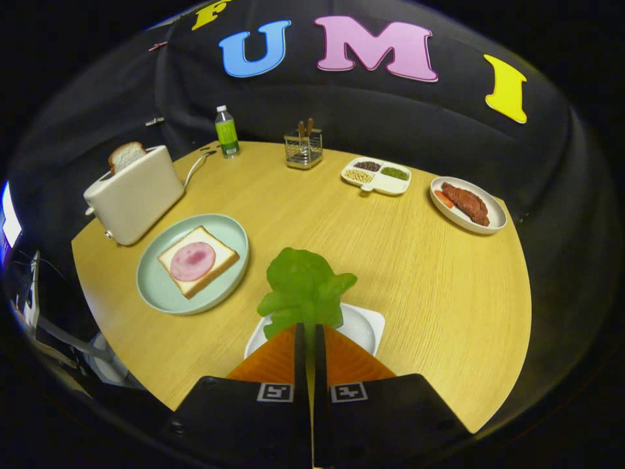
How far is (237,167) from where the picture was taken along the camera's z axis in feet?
1.860

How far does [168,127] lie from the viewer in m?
0.827

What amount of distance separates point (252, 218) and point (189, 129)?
913 mm

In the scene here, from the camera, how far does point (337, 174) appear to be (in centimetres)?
49.9

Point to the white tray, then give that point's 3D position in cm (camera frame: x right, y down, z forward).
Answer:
(364, 326), at (5.8, 11.5, 20.9)

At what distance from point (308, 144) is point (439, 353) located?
1.689ft

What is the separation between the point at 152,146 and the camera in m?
0.807

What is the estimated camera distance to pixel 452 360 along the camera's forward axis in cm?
16.5

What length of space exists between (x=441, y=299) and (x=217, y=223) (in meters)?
0.372

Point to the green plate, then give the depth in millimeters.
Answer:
(161, 296), 243 millimeters

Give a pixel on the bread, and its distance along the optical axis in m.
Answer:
(213, 243), 0.297 m

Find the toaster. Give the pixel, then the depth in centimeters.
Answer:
(135, 195), 31.3 centimeters

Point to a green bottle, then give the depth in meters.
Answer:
[226, 132], 0.555 meters

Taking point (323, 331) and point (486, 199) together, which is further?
point (486, 199)

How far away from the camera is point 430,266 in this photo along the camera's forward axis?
0.277 meters

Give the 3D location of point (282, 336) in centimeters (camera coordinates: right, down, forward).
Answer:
(-1.9, 7.4, 12.1)

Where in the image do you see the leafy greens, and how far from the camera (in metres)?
(304, 292), 0.163 metres

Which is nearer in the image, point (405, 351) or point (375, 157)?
point (405, 351)

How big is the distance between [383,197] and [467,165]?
361 mm

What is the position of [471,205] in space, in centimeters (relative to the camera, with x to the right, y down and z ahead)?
(32.8, -7.3, 34.8)

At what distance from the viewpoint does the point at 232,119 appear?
1.783ft

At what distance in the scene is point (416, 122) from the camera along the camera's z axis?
468 mm

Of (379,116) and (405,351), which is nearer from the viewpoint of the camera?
(405,351)
